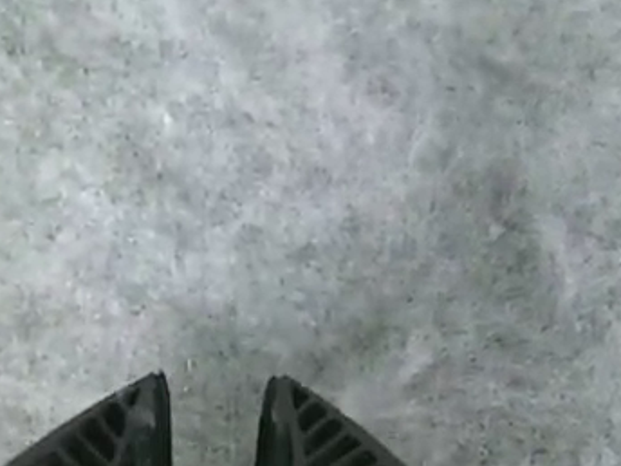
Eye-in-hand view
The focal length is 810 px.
How far is point <407, 167> from where the picture was taken? Tell me briefly. Answer: Its depth is about 16.1 cm.
distance from camera to point <333, 280>? Tell me briefly. Answer: About 15.5 cm.
Tell me the distance between the camera and point <414, 275>. Tell me briefly. Answer: The camera is 15.9 cm from point <414, 275>.
What's the distance to point <165, 181> from the camera position? Tell me briefly. Answer: The depth is 15.1 cm.
Which is at less depth: point <123, 445> or point <444, 450>? Tell me briefly. Answer: Point <123, 445>, I think.
How far does the camera sit from point <419, 387>? Tell me briefly. Answer: Somewhere near 15.5 cm.
Between point <444, 450> and point <419, 387>, how far is it? Tell me briefly. Answer: Around 1.3 cm, point to point.
